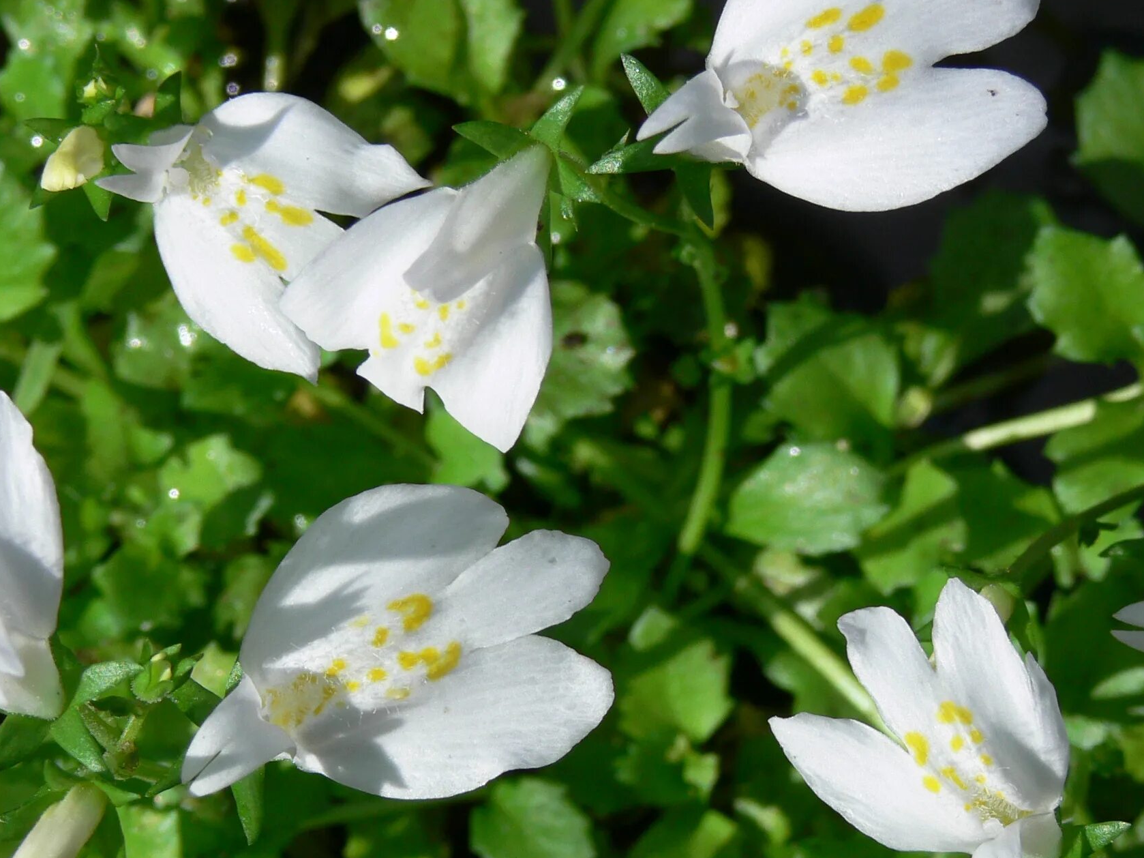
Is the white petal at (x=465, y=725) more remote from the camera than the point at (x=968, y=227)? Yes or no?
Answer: no
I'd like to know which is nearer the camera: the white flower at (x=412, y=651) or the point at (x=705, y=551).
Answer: the white flower at (x=412, y=651)
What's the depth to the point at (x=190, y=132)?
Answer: roughly 10.7 centimeters
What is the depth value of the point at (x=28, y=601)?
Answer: roughly 10.4 centimeters
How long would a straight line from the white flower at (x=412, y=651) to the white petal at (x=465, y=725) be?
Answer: roughly 0.4 centimeters
